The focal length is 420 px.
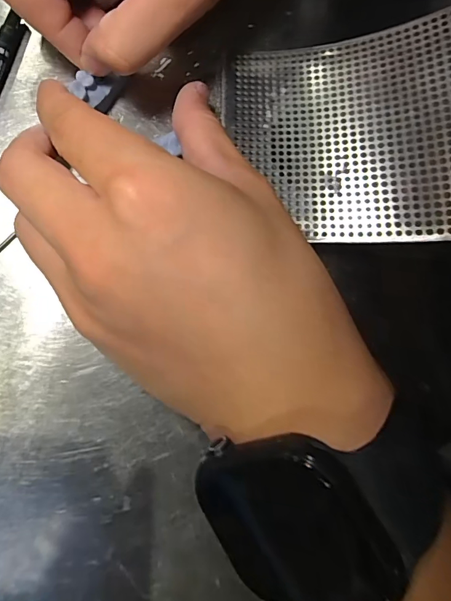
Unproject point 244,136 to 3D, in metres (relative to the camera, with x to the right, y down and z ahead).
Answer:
(0.010, -0.081, 0.192)

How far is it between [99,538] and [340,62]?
0.749ft

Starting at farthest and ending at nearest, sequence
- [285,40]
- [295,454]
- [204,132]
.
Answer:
[285,40] → [204,132] → [295,454]

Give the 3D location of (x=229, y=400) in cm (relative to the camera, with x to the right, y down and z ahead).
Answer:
(-0.1, 2.4, 13.3)

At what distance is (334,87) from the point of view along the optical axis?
0.622 feet

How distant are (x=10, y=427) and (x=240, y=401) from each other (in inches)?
4.14

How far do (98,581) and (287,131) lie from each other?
0.200 metres

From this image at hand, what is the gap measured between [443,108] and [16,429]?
21.7 centimetres

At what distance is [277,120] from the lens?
19.3cm

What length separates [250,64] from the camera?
0.193 m

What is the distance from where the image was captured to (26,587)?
0.182m

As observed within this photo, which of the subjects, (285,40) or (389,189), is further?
(285,40)

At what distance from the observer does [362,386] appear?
133 millimetres

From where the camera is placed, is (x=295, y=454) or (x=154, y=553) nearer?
(x=295, y=454)

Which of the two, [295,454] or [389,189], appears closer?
[295,454]

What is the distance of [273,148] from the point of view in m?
0.193

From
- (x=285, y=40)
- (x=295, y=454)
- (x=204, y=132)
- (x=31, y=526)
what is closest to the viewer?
(x=295, y=454)

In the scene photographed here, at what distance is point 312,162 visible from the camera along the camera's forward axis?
0.628 feet

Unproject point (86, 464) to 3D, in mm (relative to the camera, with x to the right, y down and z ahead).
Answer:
(-58, 61, 186)

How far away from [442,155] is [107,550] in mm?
202

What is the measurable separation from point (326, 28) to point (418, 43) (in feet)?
0.283

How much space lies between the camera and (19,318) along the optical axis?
0.177 meters

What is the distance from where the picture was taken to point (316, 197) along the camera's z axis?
0.630 feet
